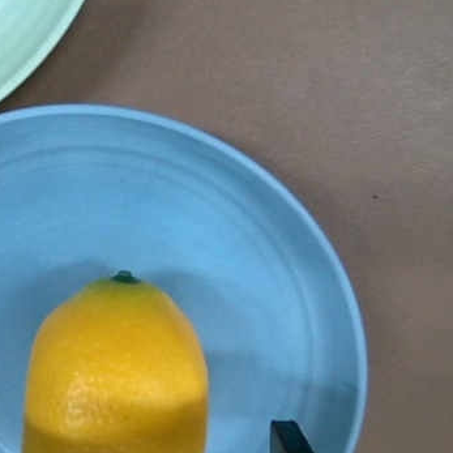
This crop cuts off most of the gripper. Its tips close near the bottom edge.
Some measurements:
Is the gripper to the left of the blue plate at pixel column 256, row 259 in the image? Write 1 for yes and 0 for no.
1
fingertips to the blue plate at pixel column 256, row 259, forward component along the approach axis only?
1.8cm
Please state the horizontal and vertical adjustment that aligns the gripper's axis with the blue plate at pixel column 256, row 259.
4.6cm to the right, 5.4cm up
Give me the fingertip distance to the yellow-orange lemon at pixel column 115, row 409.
2.7cm
